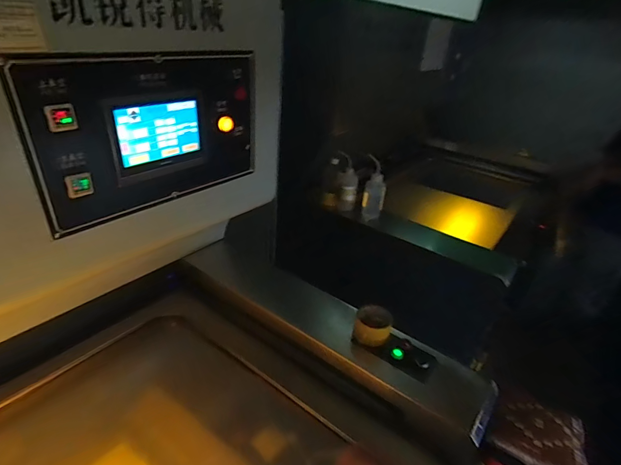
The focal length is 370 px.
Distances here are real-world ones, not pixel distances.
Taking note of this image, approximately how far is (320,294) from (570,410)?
948mm

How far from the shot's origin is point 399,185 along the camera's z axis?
5.460 ft

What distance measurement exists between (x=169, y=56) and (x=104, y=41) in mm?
109

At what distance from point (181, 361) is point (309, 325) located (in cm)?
62.5

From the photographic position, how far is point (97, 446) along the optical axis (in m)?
0.824

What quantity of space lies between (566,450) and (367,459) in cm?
88.7

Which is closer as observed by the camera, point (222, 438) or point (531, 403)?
point (222, 438)

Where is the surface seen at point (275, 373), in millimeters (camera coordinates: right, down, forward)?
(-91, 370, 947)

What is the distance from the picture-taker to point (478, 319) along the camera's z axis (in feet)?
4.362

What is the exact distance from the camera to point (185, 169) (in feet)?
2.356

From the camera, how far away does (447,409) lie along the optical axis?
0.720 m

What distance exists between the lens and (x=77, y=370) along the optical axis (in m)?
0.883

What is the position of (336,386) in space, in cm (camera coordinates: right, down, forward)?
(6.2, 36.7, 86.2)

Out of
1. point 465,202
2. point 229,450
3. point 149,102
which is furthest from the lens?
point 465,202

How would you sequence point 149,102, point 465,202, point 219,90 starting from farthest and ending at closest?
point 465,202 → point 219,90 → point 149,102

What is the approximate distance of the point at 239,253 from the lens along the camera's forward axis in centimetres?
155.9

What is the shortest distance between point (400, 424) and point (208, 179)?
65.2 centimetres

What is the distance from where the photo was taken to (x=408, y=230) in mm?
1506

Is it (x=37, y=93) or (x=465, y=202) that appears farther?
(x=465, y=202)

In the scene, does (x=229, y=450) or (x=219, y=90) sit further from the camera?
(x=229, y=450)

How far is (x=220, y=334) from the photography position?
3.274 feet

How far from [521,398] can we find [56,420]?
1418 millimetres

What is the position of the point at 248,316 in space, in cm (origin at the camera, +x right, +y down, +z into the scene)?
(-16.9, 22.9, 98.7)
